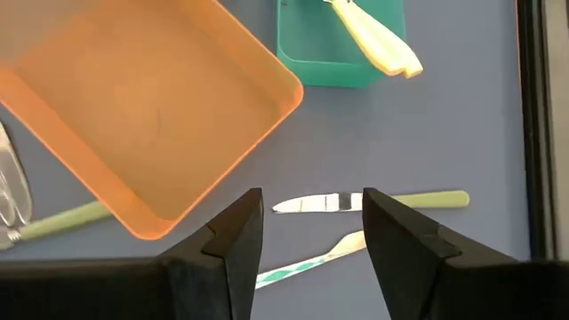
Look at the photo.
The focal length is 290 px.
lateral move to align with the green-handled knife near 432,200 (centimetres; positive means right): 16
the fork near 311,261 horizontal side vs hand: right
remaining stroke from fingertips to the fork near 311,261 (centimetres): 15
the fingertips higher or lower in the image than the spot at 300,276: higher
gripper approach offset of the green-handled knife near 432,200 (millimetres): 193
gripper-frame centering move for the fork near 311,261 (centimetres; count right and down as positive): [2, 15]
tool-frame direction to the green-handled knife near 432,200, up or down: down
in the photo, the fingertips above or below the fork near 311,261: above
